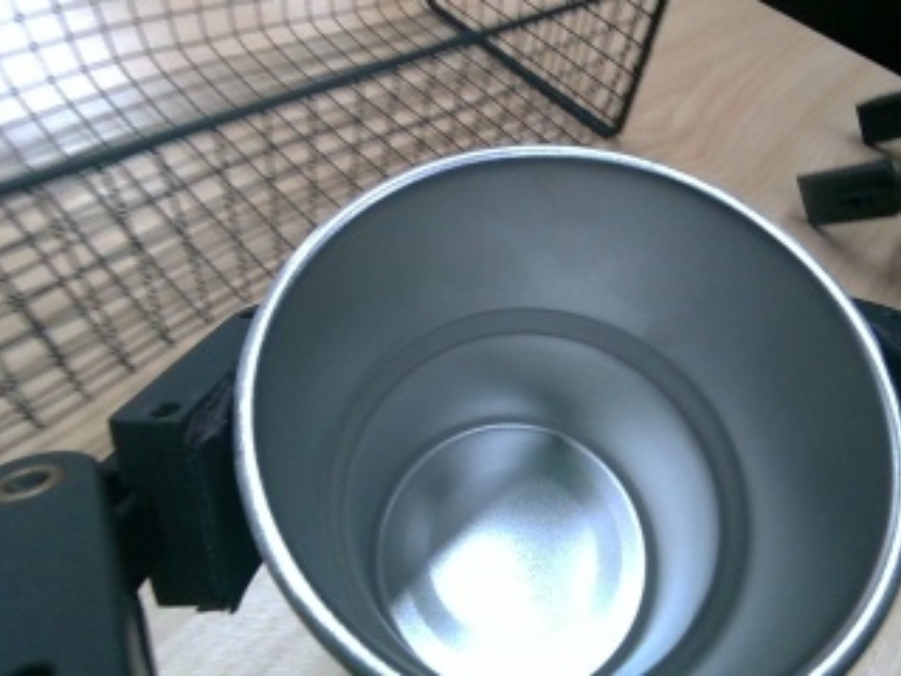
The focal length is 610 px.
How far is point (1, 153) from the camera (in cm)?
22.9
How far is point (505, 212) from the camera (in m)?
0.09
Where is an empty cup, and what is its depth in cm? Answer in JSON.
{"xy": [522, 561], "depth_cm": 10.9}
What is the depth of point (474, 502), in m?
0.11
